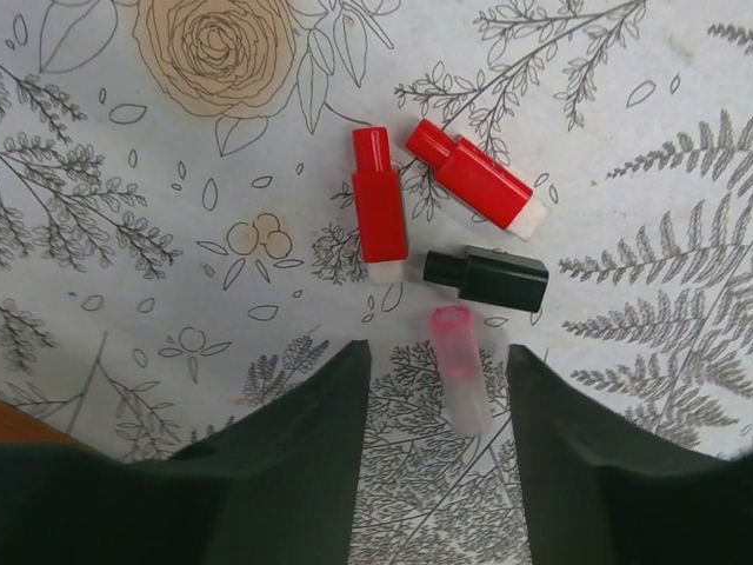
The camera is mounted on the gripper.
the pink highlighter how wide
1.3 centimeters
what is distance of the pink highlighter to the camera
15.2 centimeters
